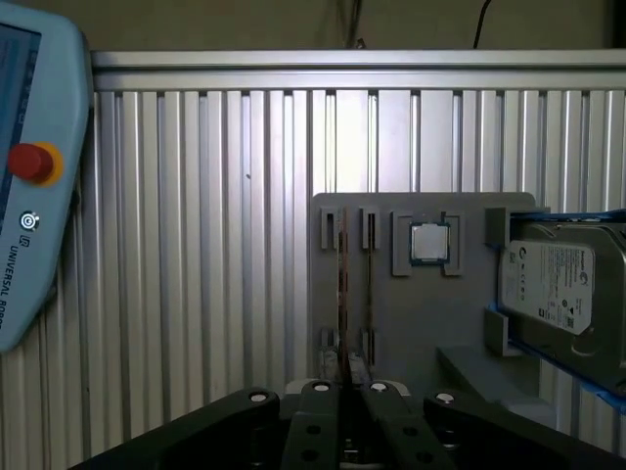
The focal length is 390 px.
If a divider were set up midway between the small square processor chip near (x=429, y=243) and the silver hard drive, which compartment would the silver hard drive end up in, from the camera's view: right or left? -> Right.
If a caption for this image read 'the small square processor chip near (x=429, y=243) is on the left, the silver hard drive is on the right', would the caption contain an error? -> No.
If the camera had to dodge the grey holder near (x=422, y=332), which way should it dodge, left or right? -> Left.
